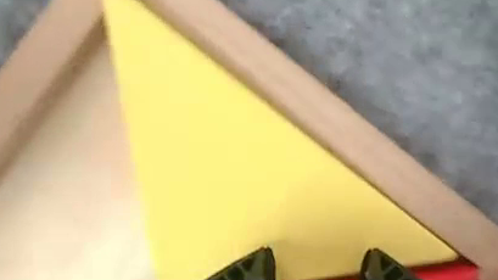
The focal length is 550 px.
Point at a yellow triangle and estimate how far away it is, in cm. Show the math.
Location: (234, 182)
Edges: (157, 274), (282, 116)
Size in the image = √((282 − 157)² + (274 − 116)²) = 201 px
True size ≈ 4.7 cm
Distance from the camera = focal length × true size ÷ size in the image = 550 × 4.7 ÷ 201 = 12.9 cm
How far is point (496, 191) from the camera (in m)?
0.137
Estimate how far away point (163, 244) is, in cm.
12.9
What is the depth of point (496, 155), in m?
0.135
